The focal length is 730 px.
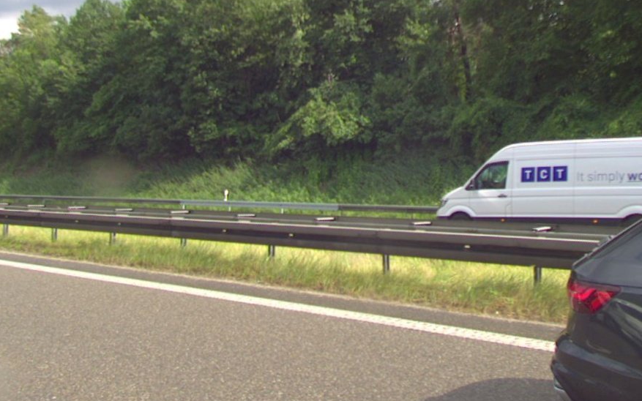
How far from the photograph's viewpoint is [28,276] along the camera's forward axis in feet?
36.3

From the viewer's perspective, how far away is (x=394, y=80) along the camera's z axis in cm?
4666

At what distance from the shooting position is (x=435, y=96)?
40293 mm

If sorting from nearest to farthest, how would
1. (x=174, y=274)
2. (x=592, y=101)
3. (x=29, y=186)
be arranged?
(x=174, y=274) → (x=592, y=101) → (x=29, y=186)

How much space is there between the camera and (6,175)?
233 ft

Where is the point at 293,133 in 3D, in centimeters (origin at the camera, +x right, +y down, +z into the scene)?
(-178, -427, 4742)

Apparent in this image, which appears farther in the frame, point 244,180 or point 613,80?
point 244,180

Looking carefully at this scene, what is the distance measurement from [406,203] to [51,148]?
1991 inches

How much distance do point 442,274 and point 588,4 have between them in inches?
1239

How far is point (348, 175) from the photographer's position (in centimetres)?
4221

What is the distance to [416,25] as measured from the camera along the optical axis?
155 ft

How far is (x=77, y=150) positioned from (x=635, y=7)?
4381cm

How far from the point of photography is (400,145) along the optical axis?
40722 mm

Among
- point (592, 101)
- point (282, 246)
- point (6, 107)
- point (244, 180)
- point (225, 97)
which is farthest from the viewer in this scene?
point (6, 107)

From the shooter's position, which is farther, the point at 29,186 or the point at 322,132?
the point at 29,186

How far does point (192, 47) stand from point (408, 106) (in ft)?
55.8

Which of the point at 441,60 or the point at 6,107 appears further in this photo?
the point at 6,107

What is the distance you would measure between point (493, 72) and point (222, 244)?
34.3 metres

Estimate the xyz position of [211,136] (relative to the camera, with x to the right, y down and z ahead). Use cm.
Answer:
(-790, -452, 5228)

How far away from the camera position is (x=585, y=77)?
38.8 meters

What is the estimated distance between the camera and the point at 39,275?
1097cm

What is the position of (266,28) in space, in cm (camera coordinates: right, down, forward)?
(-362, -1105, 4761)

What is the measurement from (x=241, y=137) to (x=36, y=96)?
31.6m
